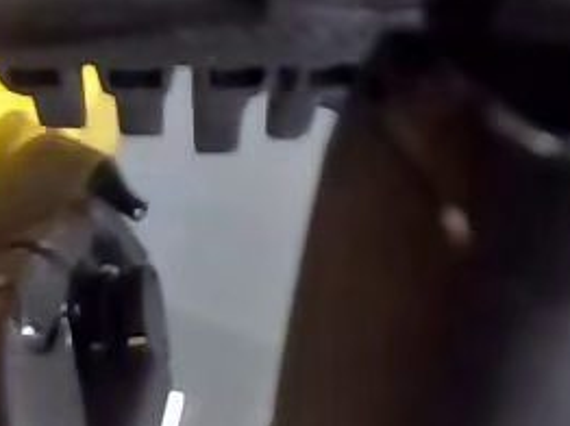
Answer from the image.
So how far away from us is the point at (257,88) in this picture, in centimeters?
10.0 centimeters.
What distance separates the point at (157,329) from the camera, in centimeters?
29.5 centimeters.
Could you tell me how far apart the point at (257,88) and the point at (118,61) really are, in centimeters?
3.5 centimeters.
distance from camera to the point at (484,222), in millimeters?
49 millimeters.
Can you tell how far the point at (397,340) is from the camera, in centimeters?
5.5 centimeters.
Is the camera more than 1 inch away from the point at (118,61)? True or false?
True.
